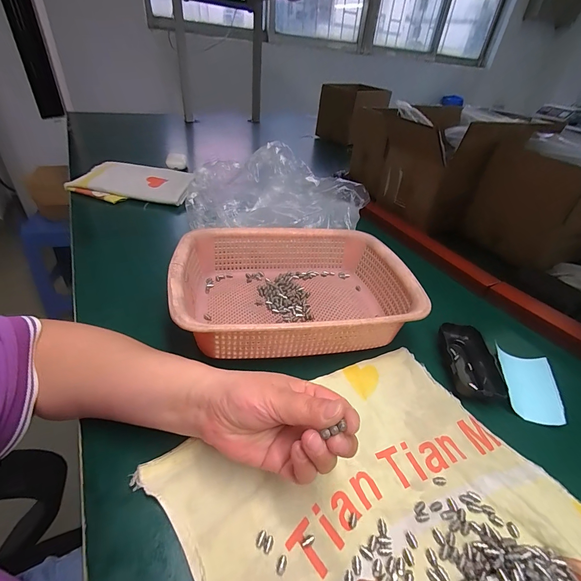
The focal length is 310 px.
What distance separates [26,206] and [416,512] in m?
2.87

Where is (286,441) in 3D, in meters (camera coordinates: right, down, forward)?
(-0.003, 0.112, 0.231)

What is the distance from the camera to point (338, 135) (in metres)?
1.28

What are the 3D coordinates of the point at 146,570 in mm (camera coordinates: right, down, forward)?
(-97, 188, 209)

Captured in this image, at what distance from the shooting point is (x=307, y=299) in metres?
0.45

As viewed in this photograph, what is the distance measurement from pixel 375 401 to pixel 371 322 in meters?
0.09

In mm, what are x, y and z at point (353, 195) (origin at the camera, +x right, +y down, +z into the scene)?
(113, -170, 557)

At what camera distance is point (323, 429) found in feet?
0.66

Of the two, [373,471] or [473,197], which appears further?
[473,197]

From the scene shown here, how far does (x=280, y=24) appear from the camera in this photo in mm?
2262

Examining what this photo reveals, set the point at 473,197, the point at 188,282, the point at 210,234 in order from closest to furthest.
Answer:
the point at 188,282 → the point at 210,234 → the point at 473,197

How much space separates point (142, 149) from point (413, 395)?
1.53m

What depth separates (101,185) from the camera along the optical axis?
691 millimetres

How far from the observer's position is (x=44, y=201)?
4.049 ft

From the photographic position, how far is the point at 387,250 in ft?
1.48

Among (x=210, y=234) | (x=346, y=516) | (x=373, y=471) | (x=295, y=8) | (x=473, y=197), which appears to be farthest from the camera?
(x=295, y=8)

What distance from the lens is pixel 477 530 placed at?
0.812ft

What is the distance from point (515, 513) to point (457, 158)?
21.80 inches

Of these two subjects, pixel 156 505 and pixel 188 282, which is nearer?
pixel 156 505

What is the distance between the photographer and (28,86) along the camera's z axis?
1901 millimetres

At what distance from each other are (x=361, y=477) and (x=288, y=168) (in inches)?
24.28

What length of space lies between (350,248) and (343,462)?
31.7cm

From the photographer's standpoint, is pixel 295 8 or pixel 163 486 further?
pixel 295 8
